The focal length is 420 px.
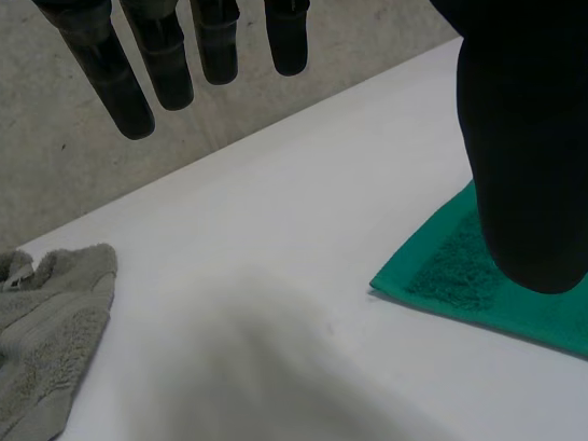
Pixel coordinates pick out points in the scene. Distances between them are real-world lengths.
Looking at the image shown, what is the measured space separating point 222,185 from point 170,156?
8.23 inches

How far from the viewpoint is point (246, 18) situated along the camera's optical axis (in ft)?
2.279

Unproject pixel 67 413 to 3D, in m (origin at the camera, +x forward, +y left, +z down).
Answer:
(0.226, 0.122, 0.104)

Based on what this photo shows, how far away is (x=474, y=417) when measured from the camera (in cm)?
16.1

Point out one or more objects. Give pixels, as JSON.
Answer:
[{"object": "green towel", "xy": [555, 304]}]

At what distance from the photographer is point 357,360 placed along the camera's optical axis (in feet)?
0.664

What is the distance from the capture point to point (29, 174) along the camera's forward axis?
1.920 ft

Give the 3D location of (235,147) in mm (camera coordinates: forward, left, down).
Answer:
(691, 96, -119)

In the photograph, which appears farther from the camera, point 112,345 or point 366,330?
point 112,345

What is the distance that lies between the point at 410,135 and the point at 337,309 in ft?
0.896

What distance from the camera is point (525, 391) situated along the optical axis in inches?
6.48

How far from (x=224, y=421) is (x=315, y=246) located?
14.6 centimetres

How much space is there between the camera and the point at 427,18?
894mm

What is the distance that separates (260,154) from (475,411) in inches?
18.48

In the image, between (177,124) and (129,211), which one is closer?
(129,211)

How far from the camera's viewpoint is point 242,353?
0.232m

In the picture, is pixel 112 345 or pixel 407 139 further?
pixel 407 139

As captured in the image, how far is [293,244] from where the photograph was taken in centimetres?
32.3
